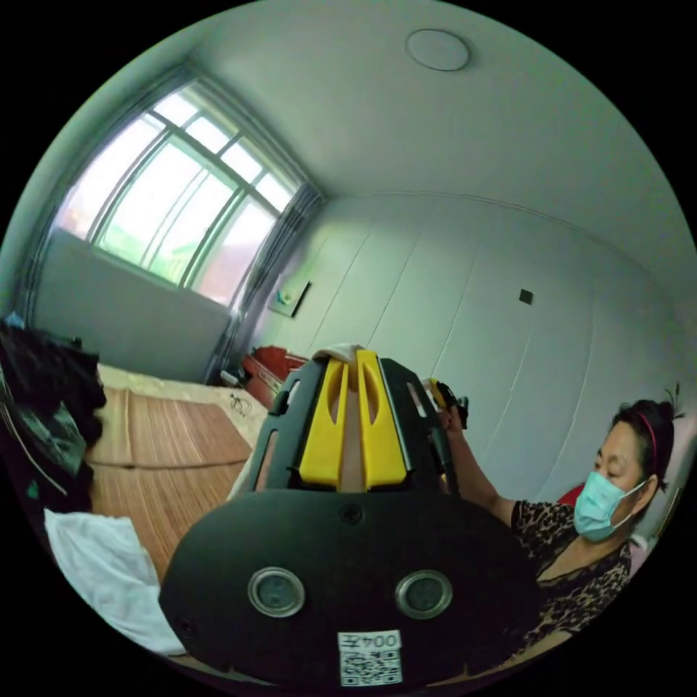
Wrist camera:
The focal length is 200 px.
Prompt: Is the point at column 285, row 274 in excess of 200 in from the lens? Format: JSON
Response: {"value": false}

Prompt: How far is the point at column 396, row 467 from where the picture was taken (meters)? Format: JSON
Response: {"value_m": 0.063}

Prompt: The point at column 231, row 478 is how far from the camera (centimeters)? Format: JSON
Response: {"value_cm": 89.2}

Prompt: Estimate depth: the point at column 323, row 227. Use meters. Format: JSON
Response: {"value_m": 2.411}

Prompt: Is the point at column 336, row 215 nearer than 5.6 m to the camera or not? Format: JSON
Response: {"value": true}

